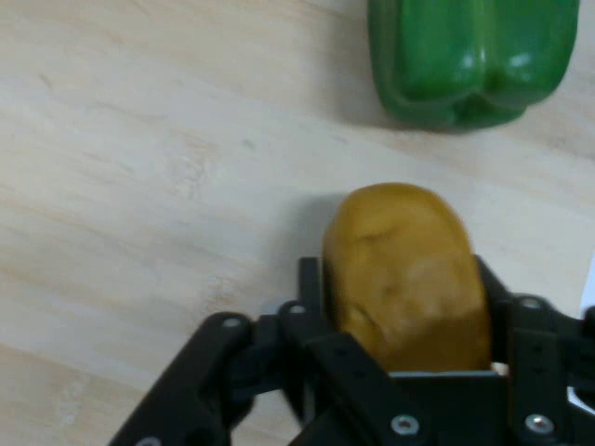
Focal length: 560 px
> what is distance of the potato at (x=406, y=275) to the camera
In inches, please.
6.3 in
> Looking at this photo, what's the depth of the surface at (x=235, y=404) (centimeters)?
13.7 cm
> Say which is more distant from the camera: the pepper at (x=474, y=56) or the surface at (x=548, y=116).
The surface at (x=548, y=116)
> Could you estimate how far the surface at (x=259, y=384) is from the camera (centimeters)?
14.0 cm
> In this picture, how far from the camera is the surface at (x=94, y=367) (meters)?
0.200 m
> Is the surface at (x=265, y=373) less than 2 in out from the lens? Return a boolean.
False
